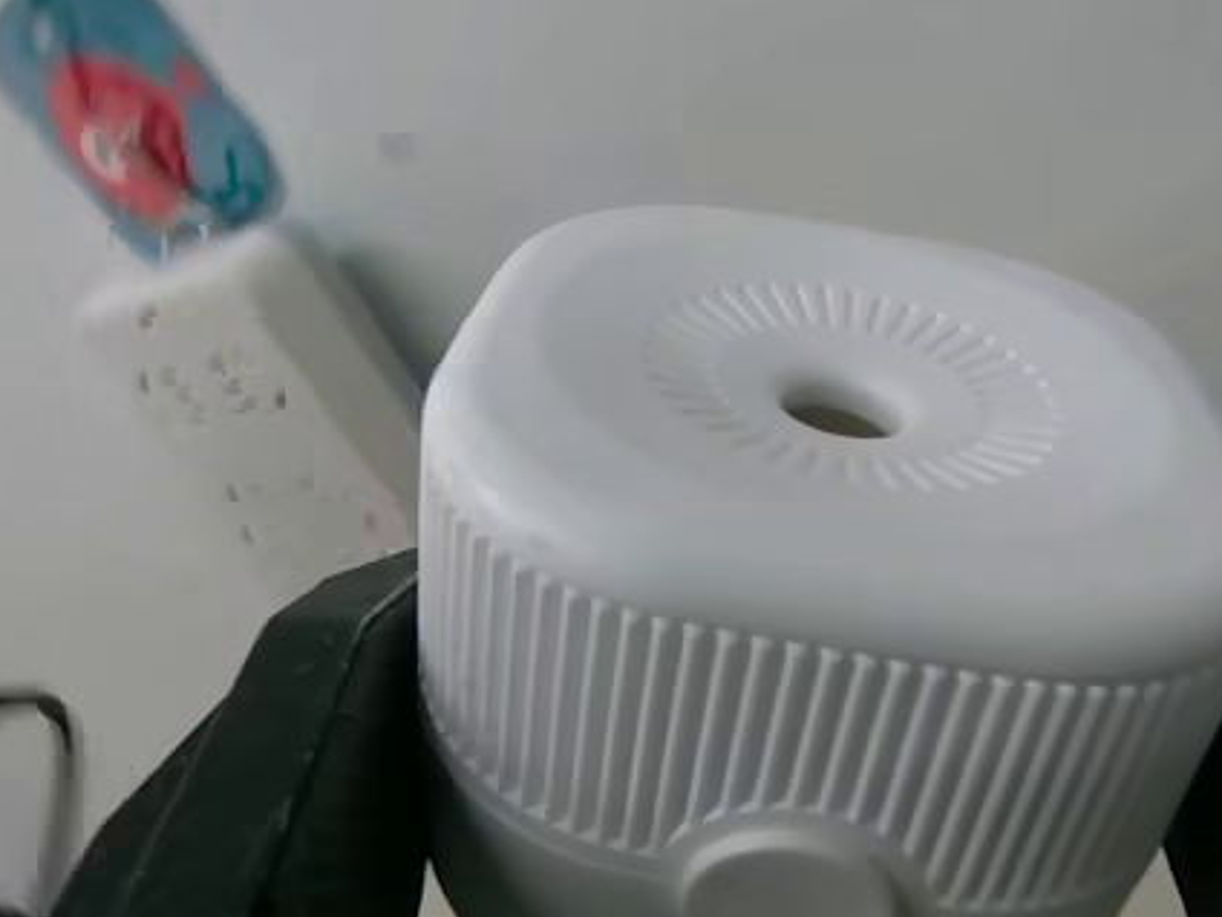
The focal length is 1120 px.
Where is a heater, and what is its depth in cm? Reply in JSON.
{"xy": [825, 601], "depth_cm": 6.0}
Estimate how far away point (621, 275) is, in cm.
8.8
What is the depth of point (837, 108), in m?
0.23
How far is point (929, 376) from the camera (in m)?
0.09
